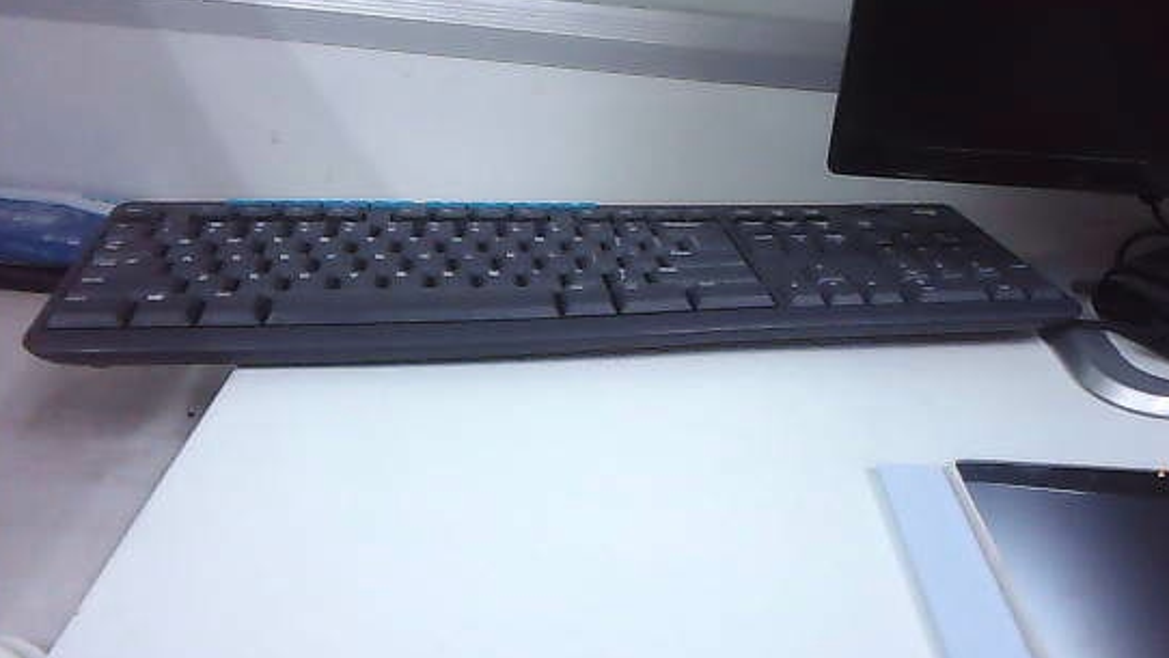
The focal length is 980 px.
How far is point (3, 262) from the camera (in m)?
0.510
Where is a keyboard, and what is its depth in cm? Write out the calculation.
Location: (542, 268)
Edges: (61, 283), (1047, 283)
Apparent span = 1047 - 61 = 986 px
Physical span ≈ 42.9 cm
Depth = focal length * physical span / apparent span = 980 * 42.9 / 986 = 42.6 cm
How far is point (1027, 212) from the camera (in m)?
0.583
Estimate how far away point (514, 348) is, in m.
0.396
